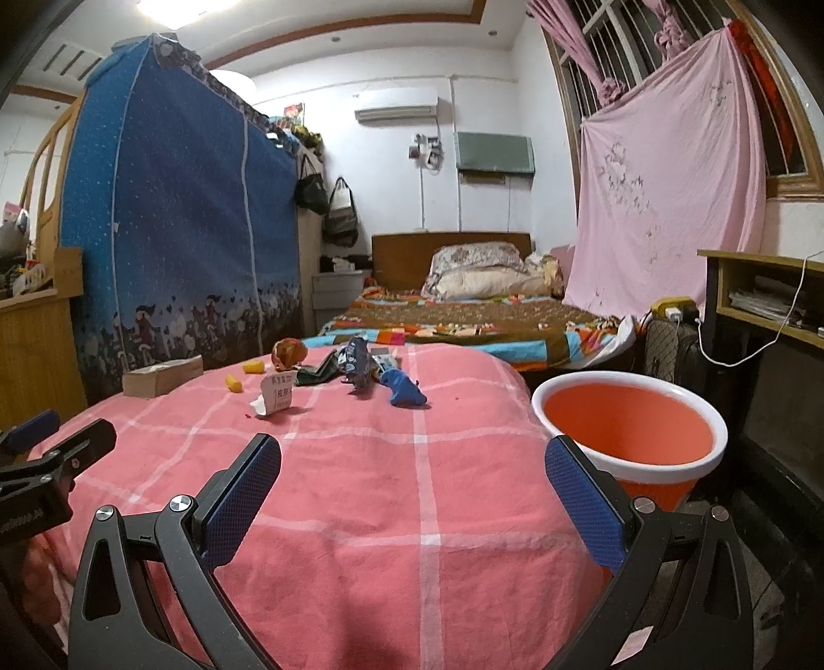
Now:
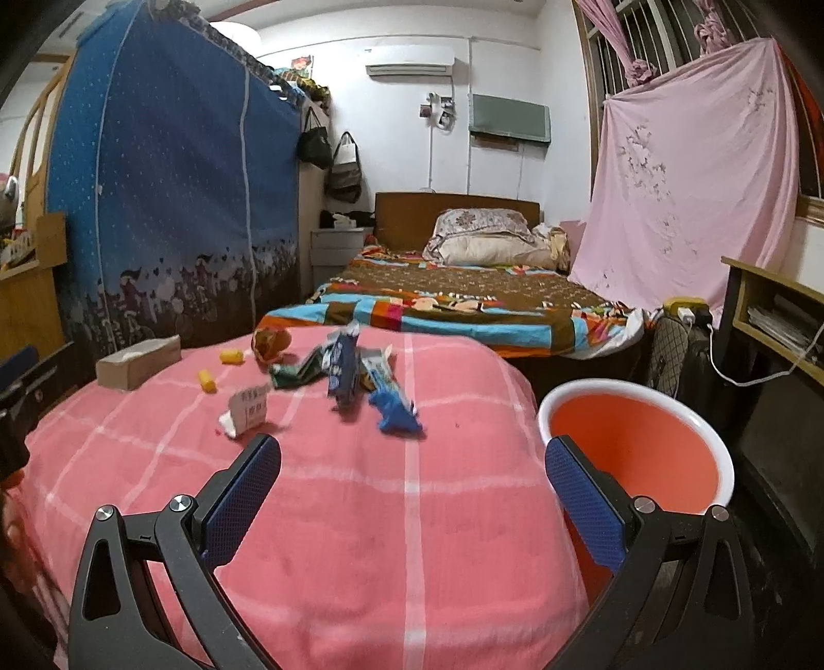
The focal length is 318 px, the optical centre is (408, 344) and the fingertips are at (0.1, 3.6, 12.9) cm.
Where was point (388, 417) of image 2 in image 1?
[397, 391]
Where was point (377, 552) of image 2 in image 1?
[392, 484]
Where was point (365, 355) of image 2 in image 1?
[375, 353]
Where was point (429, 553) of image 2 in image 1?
[438, 483]
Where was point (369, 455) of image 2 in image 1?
[382, 419]
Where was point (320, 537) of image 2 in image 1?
[342, 475]
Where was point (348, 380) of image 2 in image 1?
[362, 368]
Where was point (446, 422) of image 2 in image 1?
[447, 397]
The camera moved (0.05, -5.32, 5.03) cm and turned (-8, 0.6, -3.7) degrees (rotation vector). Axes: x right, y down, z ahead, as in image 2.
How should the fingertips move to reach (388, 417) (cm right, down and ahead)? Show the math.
Match in image 1: (397, 391)
Lens distortion: small
Without the rotation = (397, 391) rotated by (8, -0.6, 3.7) degrees = (392, 345)
Parallax in y = 345 - 417 = -72 px
Pixels from centre = 345 - 344 = 1 px
Depth = (focal length * move down - pixels from centre * move ahead) / parallax = (318 * (-5.32) - 1 * 5.03) / (-72) = (-1691.76 - 5.03) / (-72) = -1696.79 / (-72) = 23.6 cm
Right of the camera = (x - centre x) * depth / focal length = (388 - 408) * 23.6 / 318 = -1.5 cm
Down from the camera = (y - centre y) * depth / focal length = (417 - 344) * 23.6 / 318 = 5.4 cm
Offset = (right, down, depth) - fingertips = (-1.5, 5.4, 23.6) - (0.1, 3.6, 12.9) = (-1.6, 1.8, 10.7) cm
Between the fingers? no
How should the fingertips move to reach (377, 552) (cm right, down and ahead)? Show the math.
Match in image 1: (392, 484)
Lens distortion: too large to triangulate
Depth by eye ≈ 14.7 cm
Right of the camera ≈ -1.7 cm
Down from the camera ≈ 11.4 cm
Offset = (right, down, depth) - fingertips = (-1.7, 11.4, 14.7) - (0.1, 3.6, 12.9) = (-1.8, 7.8, 1.8) cm
Between the fingers? no
